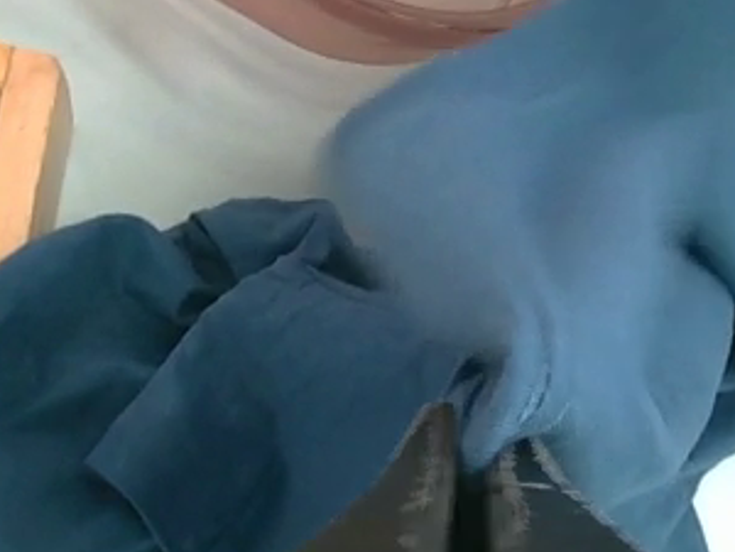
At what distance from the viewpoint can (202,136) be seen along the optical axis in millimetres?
388

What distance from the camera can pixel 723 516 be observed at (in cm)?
39.1

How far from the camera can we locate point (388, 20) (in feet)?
1.015

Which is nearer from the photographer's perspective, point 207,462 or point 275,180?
point 207,462

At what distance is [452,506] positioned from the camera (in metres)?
0.102

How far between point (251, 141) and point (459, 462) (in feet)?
0.957

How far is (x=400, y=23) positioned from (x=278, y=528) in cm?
16.0

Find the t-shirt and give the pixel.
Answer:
(670, 185)

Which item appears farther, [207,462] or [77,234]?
[77,234]

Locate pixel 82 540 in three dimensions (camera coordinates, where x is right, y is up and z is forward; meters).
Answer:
(-0.079, -0.074, 0.274)

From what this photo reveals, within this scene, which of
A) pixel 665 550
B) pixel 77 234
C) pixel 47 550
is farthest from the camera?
pixel 665 550

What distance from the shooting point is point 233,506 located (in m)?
0.268

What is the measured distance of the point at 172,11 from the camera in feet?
1.313

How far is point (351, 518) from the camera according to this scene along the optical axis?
0.318ft

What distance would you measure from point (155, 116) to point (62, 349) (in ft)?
0.378

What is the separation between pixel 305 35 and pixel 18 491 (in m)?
0.184

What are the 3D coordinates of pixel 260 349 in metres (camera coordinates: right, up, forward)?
(-0.030, -0.021, 0.277)

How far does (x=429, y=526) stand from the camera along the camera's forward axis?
0.094 meters
